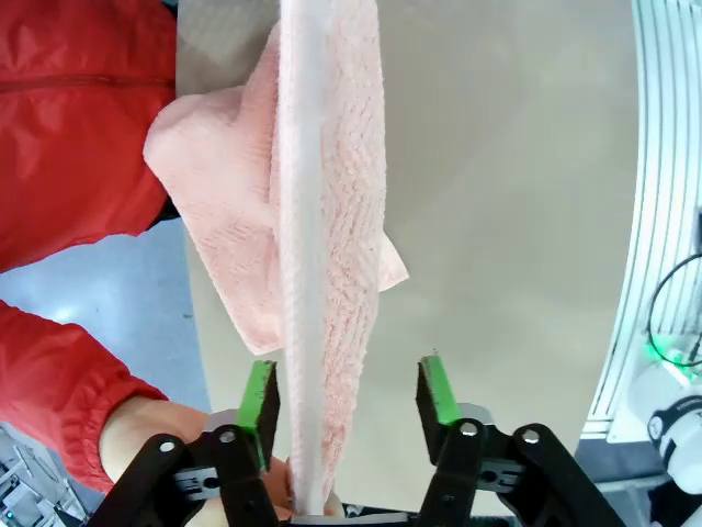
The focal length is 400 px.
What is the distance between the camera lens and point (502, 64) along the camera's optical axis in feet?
1.266

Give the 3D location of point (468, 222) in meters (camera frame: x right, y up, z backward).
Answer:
(0.139, 0.056, -0.449)

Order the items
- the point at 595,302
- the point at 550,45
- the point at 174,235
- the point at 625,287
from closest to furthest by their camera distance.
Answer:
the point at 550,45
the point at 595,302
the point at 625,287
the point at 174,235

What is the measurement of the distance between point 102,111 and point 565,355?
0.657 metres

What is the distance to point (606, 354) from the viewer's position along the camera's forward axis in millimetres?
455

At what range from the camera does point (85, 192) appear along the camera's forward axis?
403mm

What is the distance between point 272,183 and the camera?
45.6cm

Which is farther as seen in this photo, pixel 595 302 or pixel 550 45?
pixel 595 302

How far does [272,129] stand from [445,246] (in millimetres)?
240

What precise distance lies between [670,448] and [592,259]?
35.7cm

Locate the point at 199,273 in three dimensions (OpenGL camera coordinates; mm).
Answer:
(-219, -6, -551)

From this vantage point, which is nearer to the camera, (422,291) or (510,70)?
(510,70)

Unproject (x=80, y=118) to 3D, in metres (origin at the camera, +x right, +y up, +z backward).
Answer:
(-0.302, 0.170, -0.352)

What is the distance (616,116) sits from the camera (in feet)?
1.215

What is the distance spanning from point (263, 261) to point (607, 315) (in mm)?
461

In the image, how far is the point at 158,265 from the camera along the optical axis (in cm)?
166.0

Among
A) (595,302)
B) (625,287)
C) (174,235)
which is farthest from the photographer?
(174,235)

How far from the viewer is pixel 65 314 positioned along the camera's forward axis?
1.955m

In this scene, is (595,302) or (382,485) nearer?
(595,302)

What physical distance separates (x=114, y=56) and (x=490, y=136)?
18.12 inches

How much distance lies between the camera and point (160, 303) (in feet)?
5.647

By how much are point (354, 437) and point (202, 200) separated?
41.2cm

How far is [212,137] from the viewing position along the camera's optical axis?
42.1 centimetres
